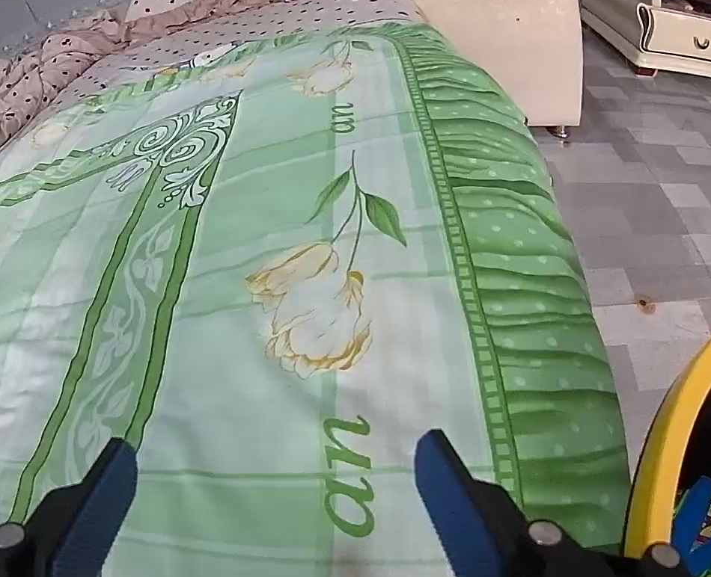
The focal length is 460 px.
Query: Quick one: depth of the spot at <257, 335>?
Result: 29 centimeters
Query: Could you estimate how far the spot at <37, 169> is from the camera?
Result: 62 centimeters
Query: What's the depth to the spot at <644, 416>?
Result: 69 centimeters
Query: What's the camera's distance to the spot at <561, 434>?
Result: 21 centimeters
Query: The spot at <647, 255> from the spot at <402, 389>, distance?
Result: 95 centimeters
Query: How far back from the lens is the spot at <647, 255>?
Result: 92 centimeters
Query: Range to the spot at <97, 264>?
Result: 41 centimeters
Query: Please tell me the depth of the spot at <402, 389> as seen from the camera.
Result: 24 centimeters
